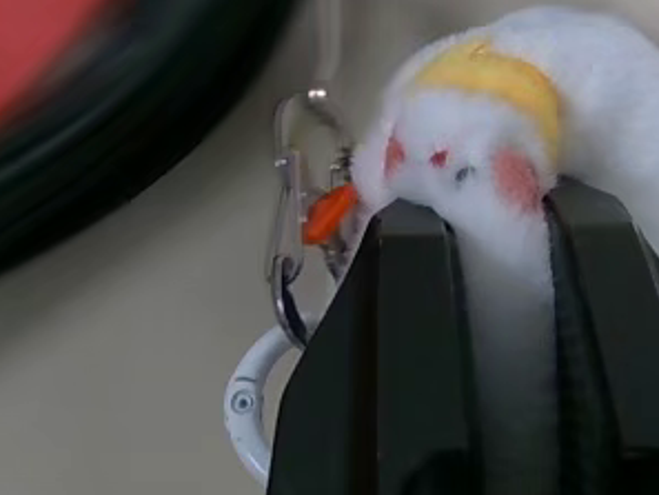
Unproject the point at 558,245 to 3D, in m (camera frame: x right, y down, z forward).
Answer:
(0.020, 0.000, 0.075)

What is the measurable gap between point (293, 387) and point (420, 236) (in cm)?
1.7

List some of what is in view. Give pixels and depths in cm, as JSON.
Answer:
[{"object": "charm", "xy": [560, 123], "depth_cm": 8.9}]

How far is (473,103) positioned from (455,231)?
14 mm

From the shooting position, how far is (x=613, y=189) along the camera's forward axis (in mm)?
89

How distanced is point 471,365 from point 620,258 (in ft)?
0.05

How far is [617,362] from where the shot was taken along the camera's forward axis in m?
0.07

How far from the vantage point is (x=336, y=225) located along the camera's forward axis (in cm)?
9.8

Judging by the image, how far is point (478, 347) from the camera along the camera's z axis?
0.08 meters

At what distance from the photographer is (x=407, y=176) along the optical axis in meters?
0.09

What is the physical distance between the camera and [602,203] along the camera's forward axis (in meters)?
0.08

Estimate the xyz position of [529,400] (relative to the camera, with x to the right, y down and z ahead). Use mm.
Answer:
(17, 13, 76)

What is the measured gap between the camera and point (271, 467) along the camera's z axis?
2.63 inches

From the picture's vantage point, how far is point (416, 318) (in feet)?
0.23
